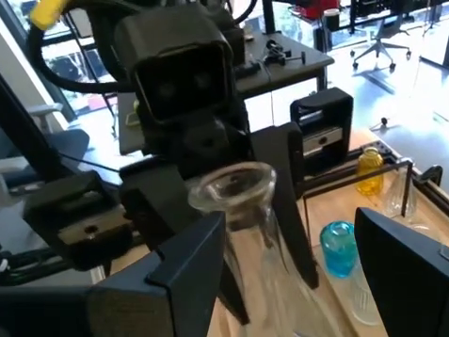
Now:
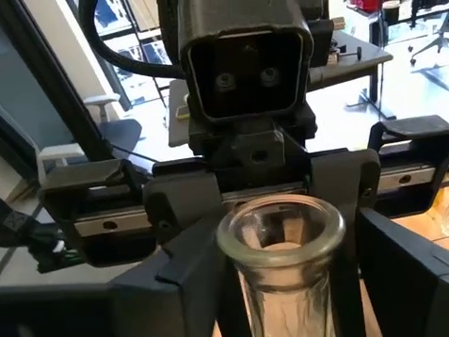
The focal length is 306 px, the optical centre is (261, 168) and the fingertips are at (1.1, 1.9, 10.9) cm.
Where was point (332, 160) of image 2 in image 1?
[265, 133]
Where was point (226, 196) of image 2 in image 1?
[188, 181]
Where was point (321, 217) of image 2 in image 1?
[261, 174]
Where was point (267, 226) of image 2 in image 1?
[224, 194]
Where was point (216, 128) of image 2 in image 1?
[166, 129]
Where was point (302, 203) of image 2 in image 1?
[246, 169]
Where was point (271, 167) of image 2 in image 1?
[219, 149]
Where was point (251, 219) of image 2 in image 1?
[211, 190]
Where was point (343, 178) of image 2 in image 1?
[275, 146]
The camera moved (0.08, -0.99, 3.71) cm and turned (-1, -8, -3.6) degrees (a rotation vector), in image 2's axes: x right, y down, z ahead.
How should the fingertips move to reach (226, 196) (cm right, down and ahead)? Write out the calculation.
Match in image 1: (188, 181)
Lens distortion: small
Without the rotation = (188, 181) rotated by (1, 8, 3.6) degrees = (231, 172)
Disparity in y = 172 - 196 = -24 px
Pixels from centre = 172 - 168 = 4 px
Depth = (focal length * move down - pixels from centre * move ahead) / disparity = (306 * (-0.99) - 4 * 3.71) / (-24) = (-302.94 - 14.84) / (-24) = -317.78 / (-24) = 13.2 cm
Right of the camera = (x - centre x) * depth / focal length = (226 - 261) * 13.2 / 306 = -1.5 cm
Down from the camera = (y - centre y) * depth / focal length = (196 - 168) * 13.2 / 306 = 1.2 cm
Offset = (right, down, depth) - fingertips = (-1.5, 1.2, 13.2) - (1.1, 1.9, 10.9) = (-2.6, -0.7, 2.3) cm
Between the fingers? no
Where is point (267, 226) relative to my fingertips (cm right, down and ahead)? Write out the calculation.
Match in image 1: (224, 194)
Lens distortion: small
Without the rotation = (224, 194) rotated by (1, 8, 3.6) degrees = (266, 187)
Disparity in y = 187 - 226 = -39 px
Pixels from centre = 187 - 168 = 19 px
Depth = (focal length * move down - pixels from centre * move ahead) / disparity = (306 * (-0.99) - 19 * 3.71) / (-39) = (-302.94 - 70.49) / (-39) = -373.43 / (-39) = 9.6 cm
Right of the camera = (x - centre x) * depth / focal length = (267 - 261) * 9.6 / 306 = 0.2 cm
Down from the camera = (y - centre y) * depth / focal length = (226 - 168) * 9.6 / 306 = 1.8 cm
Offset = (right, down, depth) - fingertips = (0.2, 1.8, 9.6) - (1.1, 1.9, 10.9) = (-0.9, -0.1, -1.3) cm
Between the fingers? yes
